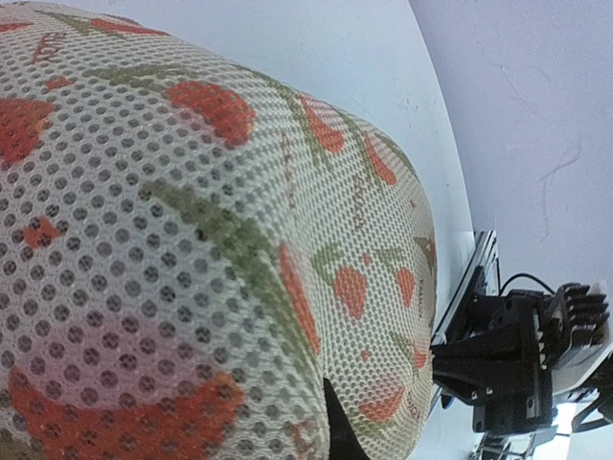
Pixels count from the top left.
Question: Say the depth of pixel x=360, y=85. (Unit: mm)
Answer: It's about 300 millimeters away.

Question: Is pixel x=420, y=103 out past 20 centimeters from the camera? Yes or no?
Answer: Yes.

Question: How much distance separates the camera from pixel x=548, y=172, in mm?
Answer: Pixel x=548, y=172 sits about 445 millimeters away.

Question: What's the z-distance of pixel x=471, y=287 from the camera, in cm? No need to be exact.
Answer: Looks like 47 centimeters.

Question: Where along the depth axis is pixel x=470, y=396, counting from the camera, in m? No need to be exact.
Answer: About 0.20 meters.

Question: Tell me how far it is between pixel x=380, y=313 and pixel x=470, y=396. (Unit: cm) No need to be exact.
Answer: approx 15 centimeters

